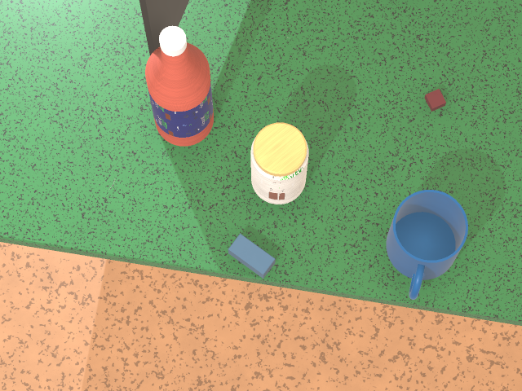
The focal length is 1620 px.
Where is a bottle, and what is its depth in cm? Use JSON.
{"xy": [179, 89], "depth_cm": 188.2}
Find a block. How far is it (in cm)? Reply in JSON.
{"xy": [435, 99], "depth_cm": 208.3}
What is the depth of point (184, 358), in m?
2.764
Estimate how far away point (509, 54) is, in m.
2.112
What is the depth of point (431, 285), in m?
2.037
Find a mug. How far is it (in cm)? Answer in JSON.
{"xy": [426, 236], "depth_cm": 204.8}
